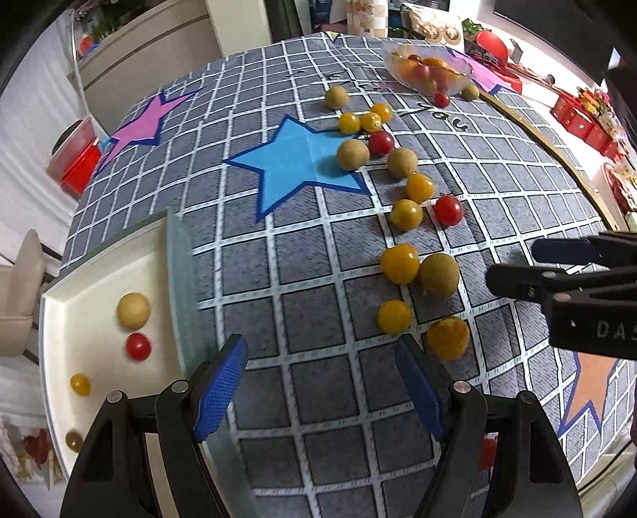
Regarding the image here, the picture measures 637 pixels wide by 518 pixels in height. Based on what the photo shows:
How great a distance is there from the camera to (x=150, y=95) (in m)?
0.325

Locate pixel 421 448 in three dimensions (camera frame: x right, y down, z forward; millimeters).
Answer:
(58, 103, 108)

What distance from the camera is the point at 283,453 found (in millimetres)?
113

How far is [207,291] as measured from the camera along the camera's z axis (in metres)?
0.155

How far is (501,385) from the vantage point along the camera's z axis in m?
0.114

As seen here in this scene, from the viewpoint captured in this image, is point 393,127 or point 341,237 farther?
point 393,127

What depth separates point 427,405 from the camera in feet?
0.231

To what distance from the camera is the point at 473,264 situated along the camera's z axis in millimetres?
147

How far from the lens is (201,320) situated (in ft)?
0.482

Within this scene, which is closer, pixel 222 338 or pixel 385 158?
pixel 222 338

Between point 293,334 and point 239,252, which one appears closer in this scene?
point 293,334

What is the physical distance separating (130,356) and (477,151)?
0.344 metres

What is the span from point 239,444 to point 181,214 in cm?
18.1

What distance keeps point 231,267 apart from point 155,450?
14.9 centimetres

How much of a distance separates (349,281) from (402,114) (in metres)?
0.197

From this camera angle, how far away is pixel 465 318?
13.4 cm

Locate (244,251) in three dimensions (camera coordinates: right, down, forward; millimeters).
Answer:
(-53, -14, 163)

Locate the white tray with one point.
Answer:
(80, 279)
